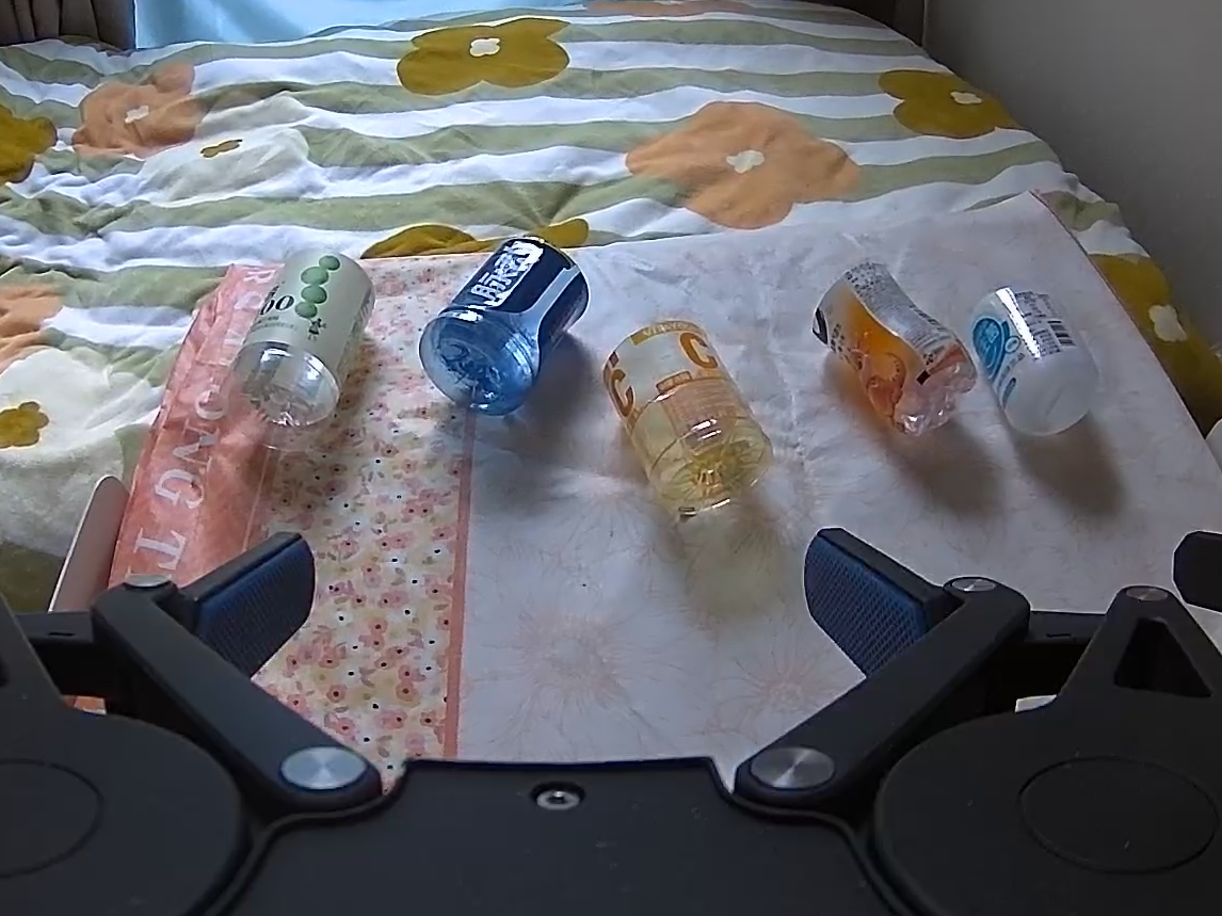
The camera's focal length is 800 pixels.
Q1. Is the yellow cup near (x=687, y=419) too wide to fit between the fingers when they open to 3 cm?
A. Yes
B. No
A1. A

Q2. Could you work out how the blue cup near (x=505, y=326) must move to reach the orange cup near (x=891, y=350), in terms of the camera's left/right, up/down and forward/back?
A. right 19.7 cm, then down 1.2 cm, then back 1.4 cm
B. left 19.7 cm, then down 1.2 cm, then back 1.4 cm
A2. A

Q3. With the floral cloth near (x=638, y=610) as the goal, is the required motion of the orange cup near (x=891, y=350) to the left or to the right in the image?
A. left
B. right
A3. A

Q4. With the floral cloth near (x=638, y=610) as reference, pick right or left: where is the white cup near (x=1033, y=358) in the image?
A. right
B. left
A4. A

Q5. The yellow cup near (x=687, y=419) needs to end up where the blue cup near (x=505, y=326) is; how far left/right, up/down and forward/back should it go by the camera's axes?
A. left 8.4 cm, then up 4.3 cm, then forward 4.7 cm
B. right 8.4 cm, then down 4.3 cm, then forward 4.7 cm
C. left 8.4 cm, then down 4.3 cm, then forward 4.7 cm
D. right 8.4 cm, then up 4.3 cm, then forward 4.7 cm
A5. A

Q6. On screen, is the floral cloth near (x=638, y=610) positioned down or up compared with the orange cup near (x=891, y=350)?
A. down
B. up
A6. A

Q7. Pretend the robot grabs the green-dotted cup near (x=303, y=333) and brings it to the blue cup near (x=505, y=326). Does the gripper carry it left or right in the frame?
A. right
B. left
A7. A

